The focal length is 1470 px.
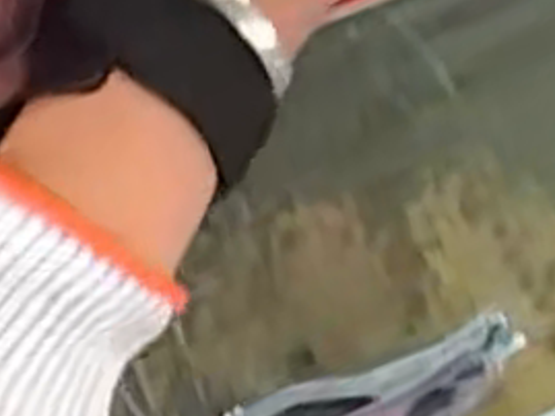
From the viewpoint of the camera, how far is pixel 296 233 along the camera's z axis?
53.1 cm

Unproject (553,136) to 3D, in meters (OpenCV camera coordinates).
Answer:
(0.101, -0.026, 0.556)

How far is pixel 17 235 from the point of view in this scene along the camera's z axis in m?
0.304

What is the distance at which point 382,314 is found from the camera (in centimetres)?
52.0

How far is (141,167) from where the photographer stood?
32.5cm

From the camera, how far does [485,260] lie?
1.743 ft

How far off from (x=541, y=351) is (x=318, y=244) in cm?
8.6

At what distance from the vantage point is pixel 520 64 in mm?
570

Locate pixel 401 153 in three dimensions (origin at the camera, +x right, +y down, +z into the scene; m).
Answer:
(0.045, -0.020, 0.550)

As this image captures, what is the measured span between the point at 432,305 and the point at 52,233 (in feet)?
0.782

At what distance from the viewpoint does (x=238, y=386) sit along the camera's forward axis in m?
0.501

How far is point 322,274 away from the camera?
52.5cm

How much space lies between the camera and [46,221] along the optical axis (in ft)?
1.005

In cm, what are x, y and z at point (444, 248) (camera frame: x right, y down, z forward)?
(5.9, 1.5, 53.1)
